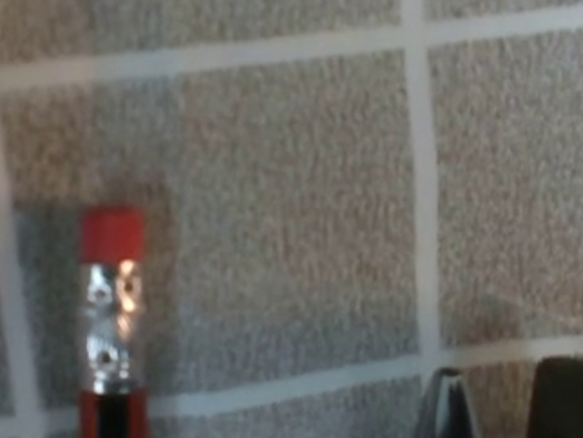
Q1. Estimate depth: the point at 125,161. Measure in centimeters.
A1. approx. 12.0 centimeters

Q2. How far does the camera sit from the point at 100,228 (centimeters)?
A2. approx. 11.6 centimeters

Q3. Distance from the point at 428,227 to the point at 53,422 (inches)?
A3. approx. 1.9 inches

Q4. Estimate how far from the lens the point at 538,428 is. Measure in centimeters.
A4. approx. 11.5 centimeters

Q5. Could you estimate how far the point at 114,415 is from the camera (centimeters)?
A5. approx. 11.9 centimeters

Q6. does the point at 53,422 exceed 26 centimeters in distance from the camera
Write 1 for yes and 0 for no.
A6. 0

